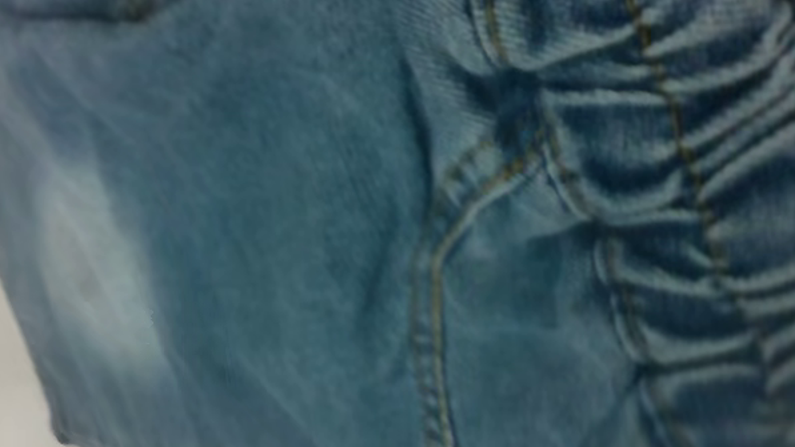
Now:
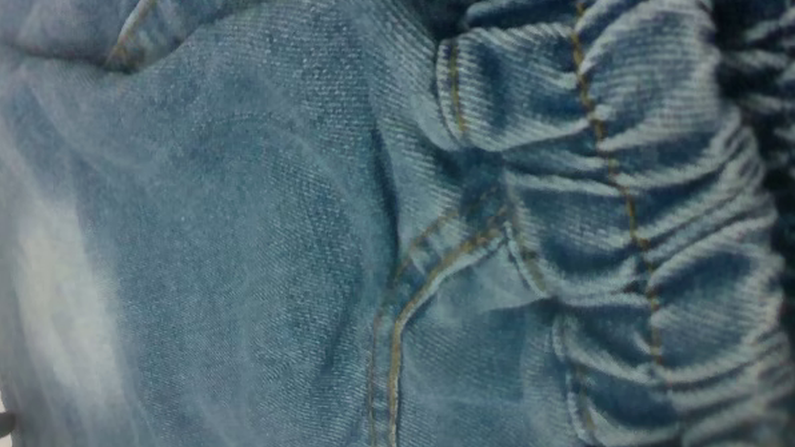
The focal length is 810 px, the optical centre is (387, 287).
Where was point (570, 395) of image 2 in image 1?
[617, 317]
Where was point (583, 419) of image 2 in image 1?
[634, 339]
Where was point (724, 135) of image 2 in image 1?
[776, 29]
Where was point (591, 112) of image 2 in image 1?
[637, 18]
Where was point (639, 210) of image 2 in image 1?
[685, 118]
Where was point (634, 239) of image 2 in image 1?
[679, 149]
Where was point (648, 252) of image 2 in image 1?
[695, 163]
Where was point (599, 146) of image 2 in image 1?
[645, 52]
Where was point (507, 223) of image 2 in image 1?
[545, 145]
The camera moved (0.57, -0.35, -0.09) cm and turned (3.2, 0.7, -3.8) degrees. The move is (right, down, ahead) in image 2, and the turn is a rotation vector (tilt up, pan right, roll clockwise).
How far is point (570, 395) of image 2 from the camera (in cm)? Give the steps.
Match in image 1: (617, 317)
Lens distortion: small
Corrected for the turn = (617, 317) rotated by (-3.2, -0.7, 3.8) degrees = (603, 377)
Disparity in x = 603 - 570 = 33 px
Pixels from centre = 603 - 387 = 216 px
Depth = (focal length · move right - pixels from centre · move ahead) / disparity = (810 · 0.57 - 216 · (-0.09)) / 33 = (461.7 - (-19.44)) / 33 = 481.14 / 33 = 14.6 cm
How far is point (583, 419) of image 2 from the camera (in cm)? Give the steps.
Match in image 1: (634, 339)
Lens distortion: small
Corrected for the turn = (634, 339) rotated by (-3.2, -0.7, 3.8) degrees = (619, 400)
Disparity in x = 619 - 583 = 36 px
Pixels from centre = 619 - 387 = 232 px
Depth = (focal length · move right - pixels from centre · move ahead) / disparity = (810 · 0.57 - 232 · (-0.09)) / 36 = (461.7 - (-20.88)) / 36 = 482.58 / 36 = 13.4 cm
